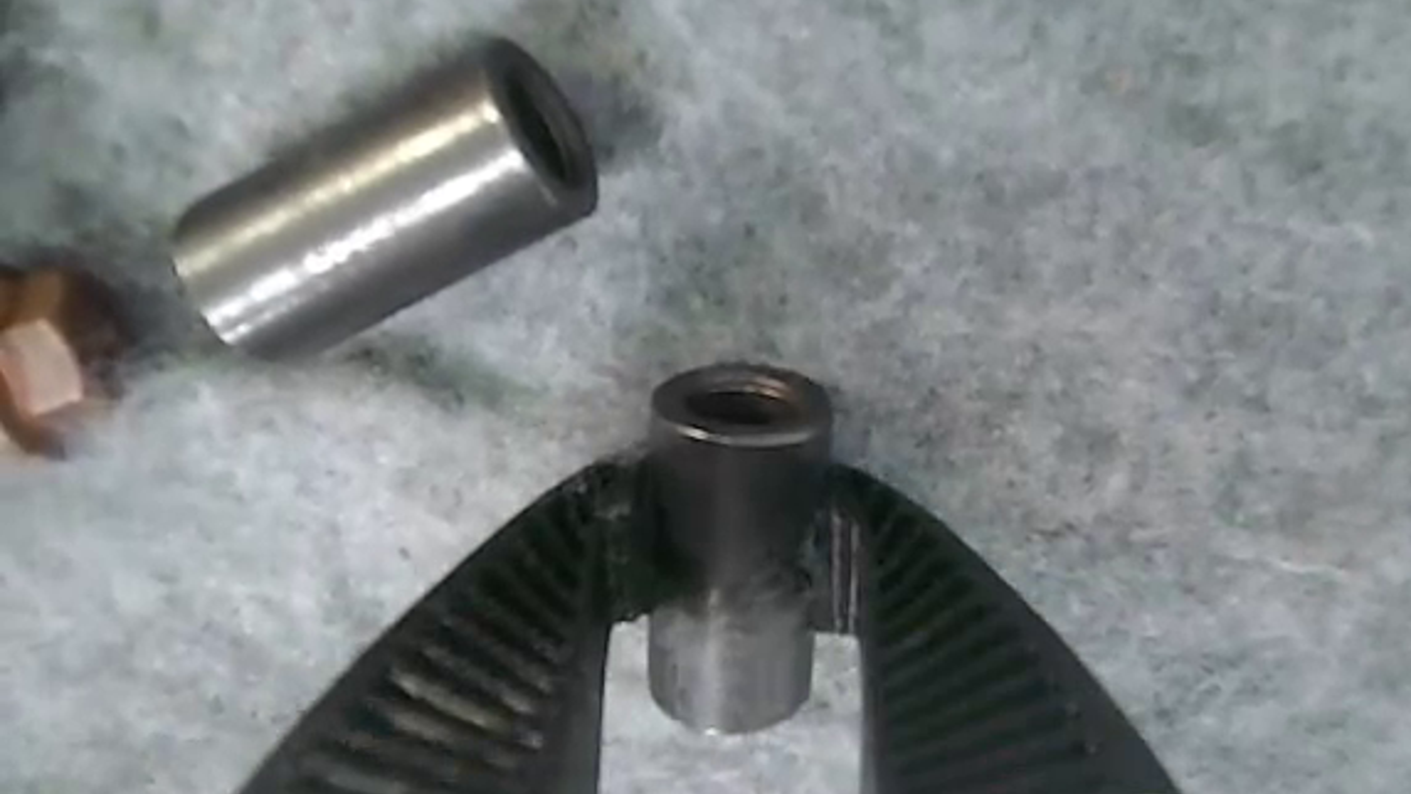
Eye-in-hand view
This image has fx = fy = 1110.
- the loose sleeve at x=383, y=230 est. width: 0.7 in
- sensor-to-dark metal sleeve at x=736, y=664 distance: 4.3 in
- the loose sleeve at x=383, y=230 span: 1.5 in
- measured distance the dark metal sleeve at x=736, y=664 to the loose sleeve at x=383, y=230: 2.1 in
